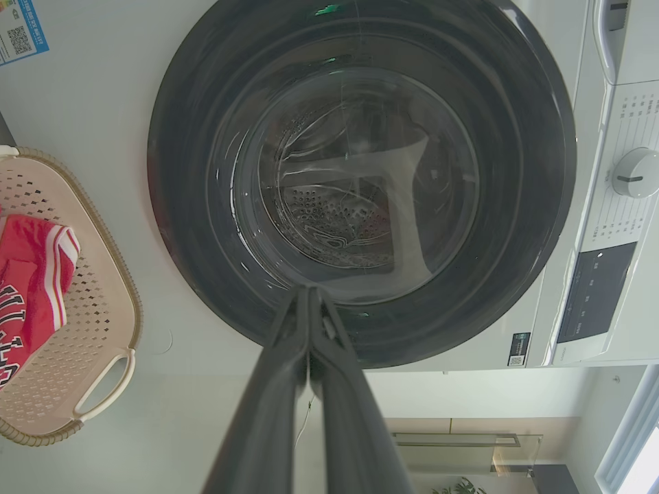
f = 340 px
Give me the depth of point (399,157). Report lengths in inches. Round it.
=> About 16 inches.
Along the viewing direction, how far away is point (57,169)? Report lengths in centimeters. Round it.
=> Approximately 34 centimeters.
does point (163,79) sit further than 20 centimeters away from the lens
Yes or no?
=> Yes.
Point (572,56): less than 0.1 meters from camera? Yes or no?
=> No.
